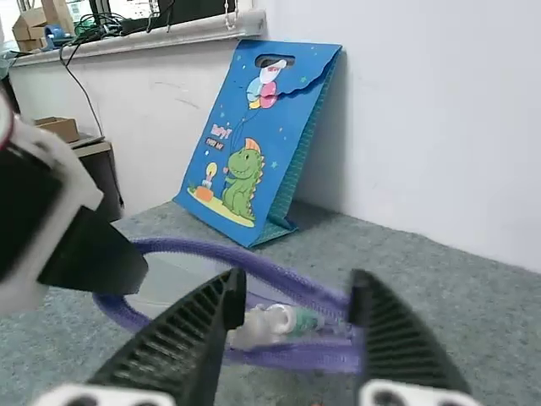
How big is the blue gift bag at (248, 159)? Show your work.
Real size ≈ 26.9 cm
Endpoints: (228, 236), (279, 42)
Size in the image = √((279 - 228)² + (236 - 42)²) = 201 px
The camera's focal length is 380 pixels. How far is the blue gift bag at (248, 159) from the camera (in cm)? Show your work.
Depth = focal length × real size / size in the image = 380 × 26.9 / 201 = 50.9 cm
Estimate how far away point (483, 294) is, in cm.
35.1
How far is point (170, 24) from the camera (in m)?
0.682
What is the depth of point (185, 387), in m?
0.078
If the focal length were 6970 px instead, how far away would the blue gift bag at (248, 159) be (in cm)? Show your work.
Depth = focal length × real size / size in the image = 6970 × 26.9 / 201 = 932.8 cm
